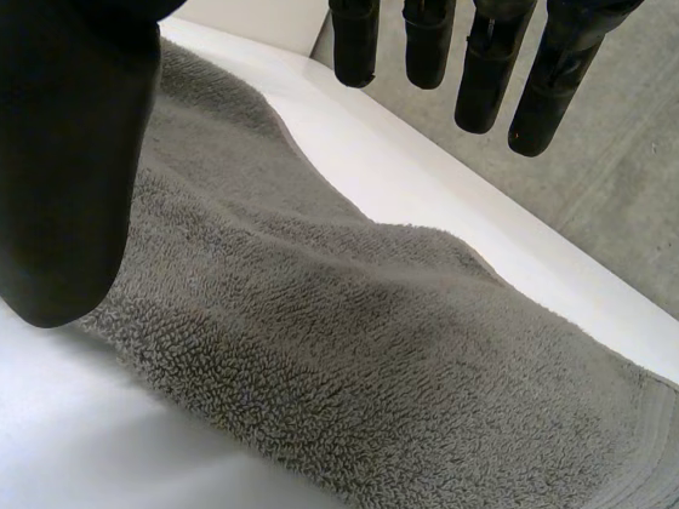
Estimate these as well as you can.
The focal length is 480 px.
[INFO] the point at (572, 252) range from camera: 603 mm.
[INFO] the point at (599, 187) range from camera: 612 mm.
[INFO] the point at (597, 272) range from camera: 582 mm.
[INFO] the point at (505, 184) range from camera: 695 mm.
